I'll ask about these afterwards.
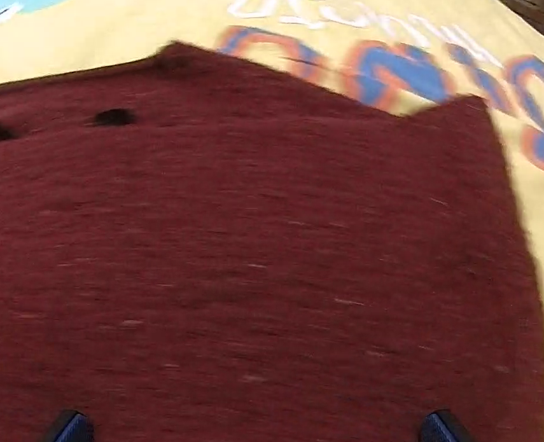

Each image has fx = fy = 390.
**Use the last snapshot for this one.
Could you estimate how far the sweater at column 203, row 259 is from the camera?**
About 5.0 inches from the camera.

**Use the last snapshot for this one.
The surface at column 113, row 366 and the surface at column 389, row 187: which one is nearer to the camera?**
The surface at column 113, row 366 is nearer.

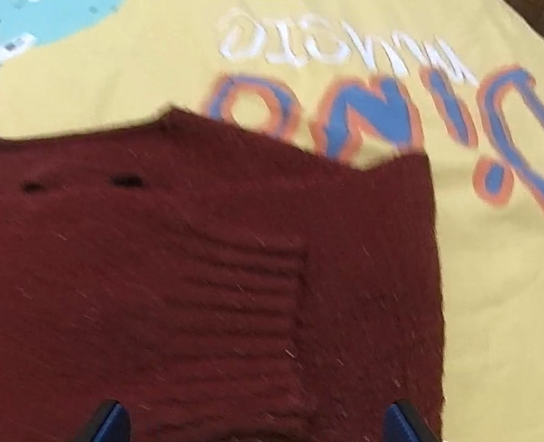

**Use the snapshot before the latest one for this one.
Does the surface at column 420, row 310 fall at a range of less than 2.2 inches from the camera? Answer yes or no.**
No

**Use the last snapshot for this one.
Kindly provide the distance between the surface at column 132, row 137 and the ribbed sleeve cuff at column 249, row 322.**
Roughly 6.4 inches in a straight line.

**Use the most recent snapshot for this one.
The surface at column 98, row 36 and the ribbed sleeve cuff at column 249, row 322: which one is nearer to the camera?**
The ribbed sleeve cuff at column 249, row 322, it seems.

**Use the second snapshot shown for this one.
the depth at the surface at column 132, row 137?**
I'd estimate 10.3 inches.

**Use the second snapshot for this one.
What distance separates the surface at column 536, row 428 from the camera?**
Approximately 6.3 inches.

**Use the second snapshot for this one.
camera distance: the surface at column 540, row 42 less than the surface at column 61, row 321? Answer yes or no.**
No

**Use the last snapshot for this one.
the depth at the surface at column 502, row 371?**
Approximately 7.1 inches.

